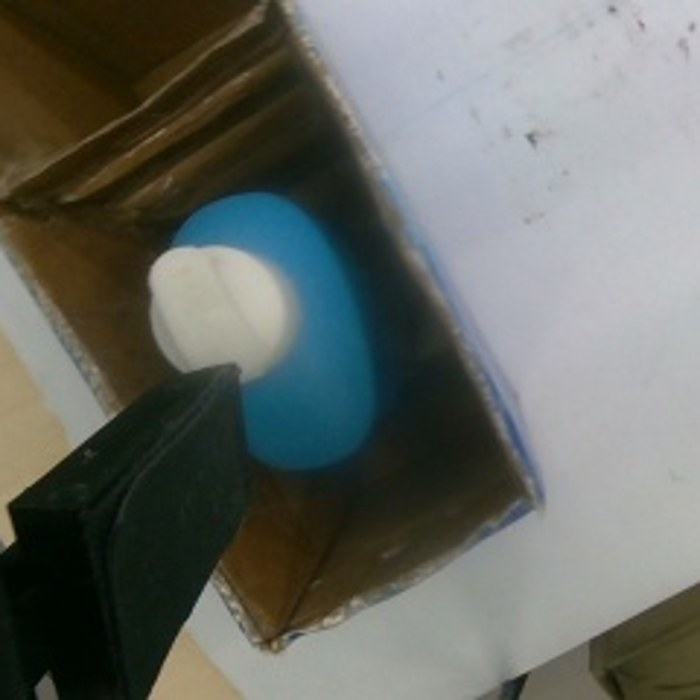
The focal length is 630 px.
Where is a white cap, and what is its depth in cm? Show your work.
Pixel: (226, 316)
Edges: (154, 299), (295, 324)
Span in pixels = √((295 - 154)² + (324 - 299)²) = 143 px
True span ≈ 3.2 cm
Distance from the camera = focal length × true span / span in pixels = 630 × 3.2 / 143 = 14.1 cm
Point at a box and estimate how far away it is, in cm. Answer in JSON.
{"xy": [71, 118], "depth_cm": 24.6}
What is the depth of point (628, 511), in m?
0.347
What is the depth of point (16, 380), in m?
0.359
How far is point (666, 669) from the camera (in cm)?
48.7
